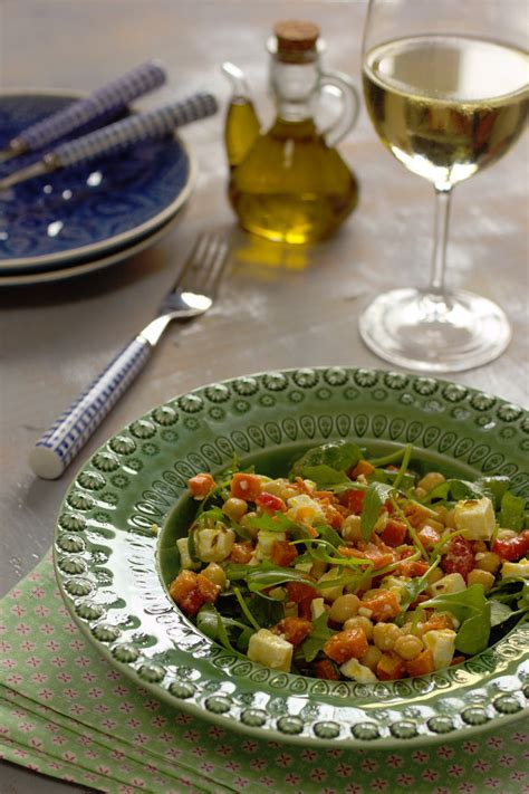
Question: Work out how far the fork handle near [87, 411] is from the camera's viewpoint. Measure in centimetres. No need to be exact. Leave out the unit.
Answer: 84

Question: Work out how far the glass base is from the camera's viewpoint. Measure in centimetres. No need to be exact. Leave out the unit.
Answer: 93

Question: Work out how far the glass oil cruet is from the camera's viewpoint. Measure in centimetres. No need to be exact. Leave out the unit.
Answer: 98

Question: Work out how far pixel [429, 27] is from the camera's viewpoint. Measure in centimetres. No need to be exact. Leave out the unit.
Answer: 89

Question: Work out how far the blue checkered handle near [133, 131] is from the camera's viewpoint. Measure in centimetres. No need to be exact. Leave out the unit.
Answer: 104

